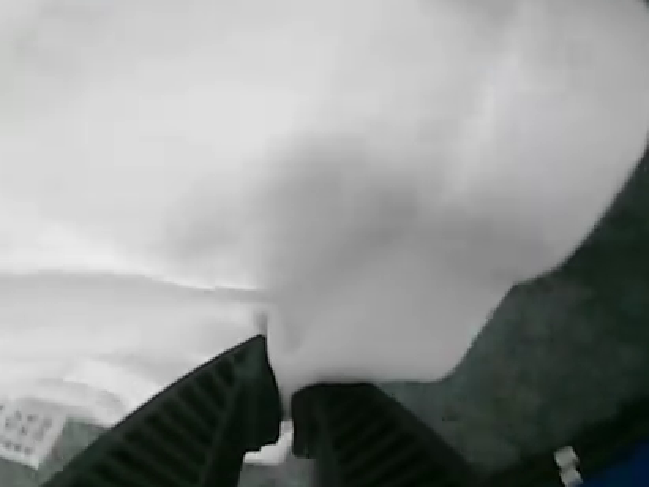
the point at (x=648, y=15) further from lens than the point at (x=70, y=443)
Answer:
No
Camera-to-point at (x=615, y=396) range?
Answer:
14.9 centimetres
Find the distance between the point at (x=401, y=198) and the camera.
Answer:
12.4 centimetres
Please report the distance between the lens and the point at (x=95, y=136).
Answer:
12.3 centimetres
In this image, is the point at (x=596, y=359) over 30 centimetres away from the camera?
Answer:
No
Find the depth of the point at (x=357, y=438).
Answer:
10.4 centimetres
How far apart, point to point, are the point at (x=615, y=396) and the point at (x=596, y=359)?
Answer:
1.1 centimetres
